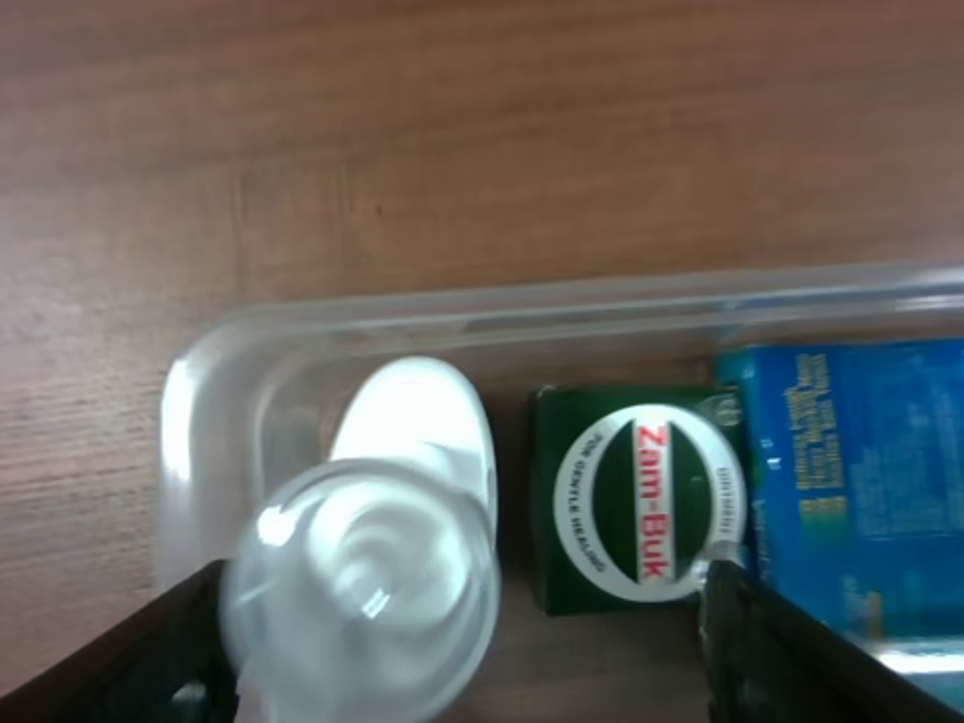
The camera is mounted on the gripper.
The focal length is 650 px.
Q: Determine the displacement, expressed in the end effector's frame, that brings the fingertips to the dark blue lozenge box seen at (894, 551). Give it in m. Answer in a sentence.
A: Shift 0.117 m to the right, 0.055 m down and 0.069 m forward.
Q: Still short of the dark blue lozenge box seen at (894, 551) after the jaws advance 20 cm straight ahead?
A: no
